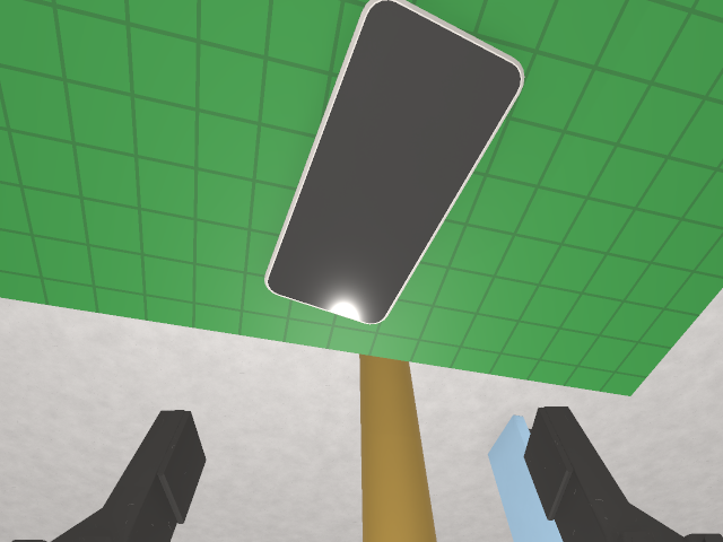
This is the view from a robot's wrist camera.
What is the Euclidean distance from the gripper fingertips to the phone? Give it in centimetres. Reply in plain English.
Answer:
11.2 centimeters.
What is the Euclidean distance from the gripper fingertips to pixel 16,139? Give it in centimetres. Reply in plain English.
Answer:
19.2 centimeters.
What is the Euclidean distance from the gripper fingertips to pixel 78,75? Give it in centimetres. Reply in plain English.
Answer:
17.7 centimeters.
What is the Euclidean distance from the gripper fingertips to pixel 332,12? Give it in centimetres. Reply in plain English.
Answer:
15.1 centimeters.
